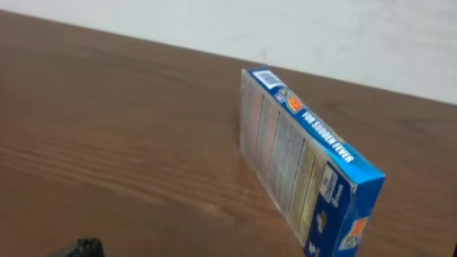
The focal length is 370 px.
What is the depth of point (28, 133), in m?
0.370
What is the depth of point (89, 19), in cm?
61.4
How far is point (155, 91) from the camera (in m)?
0.483
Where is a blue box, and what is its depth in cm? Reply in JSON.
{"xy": [321, 180], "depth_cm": 26.1}
